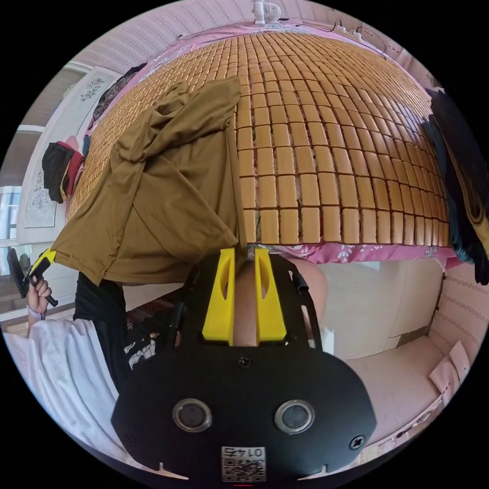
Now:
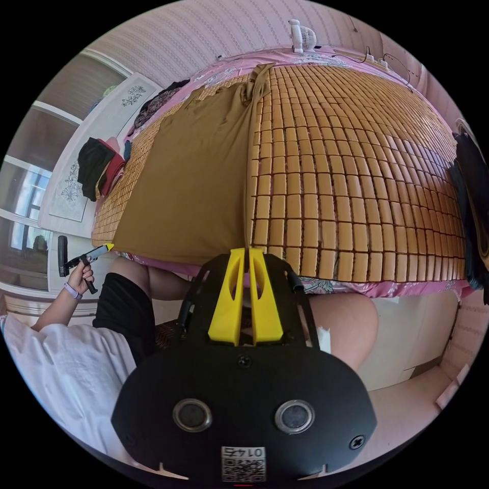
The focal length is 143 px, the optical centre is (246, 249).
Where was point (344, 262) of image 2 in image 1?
[268, 221]
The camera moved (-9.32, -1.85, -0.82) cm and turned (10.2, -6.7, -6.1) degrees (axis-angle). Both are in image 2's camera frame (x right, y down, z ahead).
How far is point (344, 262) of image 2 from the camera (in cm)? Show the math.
Match in image 1: (268, 221)
Lens distortion: too large to triangulate
Depth ≈ 17.8 cm
